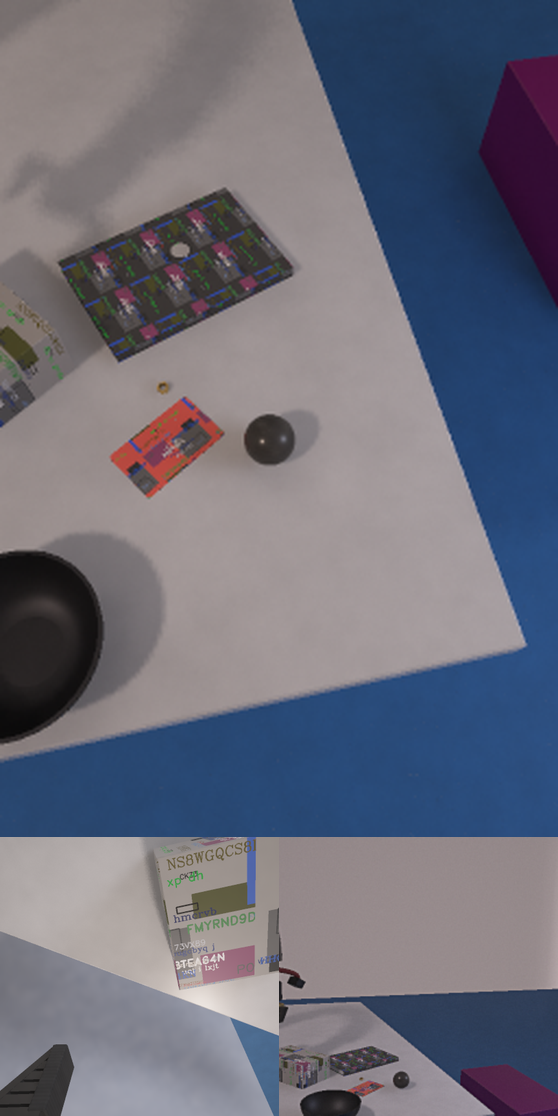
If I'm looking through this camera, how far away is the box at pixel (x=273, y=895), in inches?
6.2
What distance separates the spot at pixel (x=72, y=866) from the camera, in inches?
8.2
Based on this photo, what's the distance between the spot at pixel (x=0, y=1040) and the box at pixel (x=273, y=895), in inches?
16.5
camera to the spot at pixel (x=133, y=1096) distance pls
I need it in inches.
16.6
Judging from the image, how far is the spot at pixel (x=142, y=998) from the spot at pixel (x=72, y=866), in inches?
19.1
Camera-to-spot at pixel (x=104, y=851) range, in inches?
7.9
